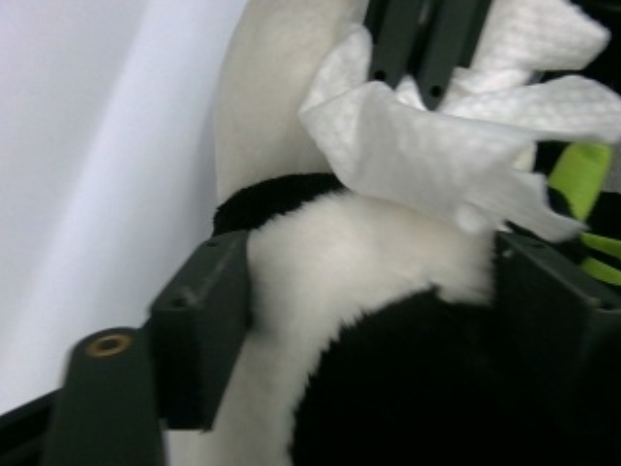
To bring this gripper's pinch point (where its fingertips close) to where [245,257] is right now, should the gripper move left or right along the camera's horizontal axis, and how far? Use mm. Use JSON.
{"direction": "left", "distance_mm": 30}

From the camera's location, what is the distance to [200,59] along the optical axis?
256 millimetres

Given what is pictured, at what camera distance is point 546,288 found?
7.3 cm

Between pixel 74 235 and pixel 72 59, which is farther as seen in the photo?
pixel 72 59

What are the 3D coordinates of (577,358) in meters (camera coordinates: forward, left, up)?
(0.064, -0.042, -0.020)

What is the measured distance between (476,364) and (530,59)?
0.288 feet

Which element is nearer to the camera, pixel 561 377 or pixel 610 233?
pixel 561 377

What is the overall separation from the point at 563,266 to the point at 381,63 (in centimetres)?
6.7

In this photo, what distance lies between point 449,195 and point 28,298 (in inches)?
7.80

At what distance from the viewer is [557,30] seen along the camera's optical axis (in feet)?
0.37

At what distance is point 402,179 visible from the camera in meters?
0.10

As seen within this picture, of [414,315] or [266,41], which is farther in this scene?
[266,41]

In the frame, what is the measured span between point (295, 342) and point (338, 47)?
0.08 m

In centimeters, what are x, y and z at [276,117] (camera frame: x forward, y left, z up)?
(13.0, 1.0, 3.5)

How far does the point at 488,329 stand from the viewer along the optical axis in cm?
8.7

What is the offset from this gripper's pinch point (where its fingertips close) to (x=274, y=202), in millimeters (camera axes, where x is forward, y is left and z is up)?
(9, 26, 16)

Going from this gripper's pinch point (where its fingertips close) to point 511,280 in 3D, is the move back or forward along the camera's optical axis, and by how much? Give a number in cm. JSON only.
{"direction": "back", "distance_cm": 2.7}

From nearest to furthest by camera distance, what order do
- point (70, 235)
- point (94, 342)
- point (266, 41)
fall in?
point (94, 342) < point (266, 41) < point (70, 235)

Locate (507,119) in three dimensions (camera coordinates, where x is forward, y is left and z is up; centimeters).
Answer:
(11.0, -5.3, 3.0)

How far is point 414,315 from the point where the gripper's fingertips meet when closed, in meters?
0.02

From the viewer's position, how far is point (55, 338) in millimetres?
196

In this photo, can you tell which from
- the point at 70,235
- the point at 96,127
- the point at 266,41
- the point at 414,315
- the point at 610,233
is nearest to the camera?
the point at 414,315

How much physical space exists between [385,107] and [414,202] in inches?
0.95

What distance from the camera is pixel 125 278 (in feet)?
0.68

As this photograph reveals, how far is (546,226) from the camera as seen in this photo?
3.68 inches

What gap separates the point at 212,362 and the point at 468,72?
0.10 m

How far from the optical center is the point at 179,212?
0.729 ft
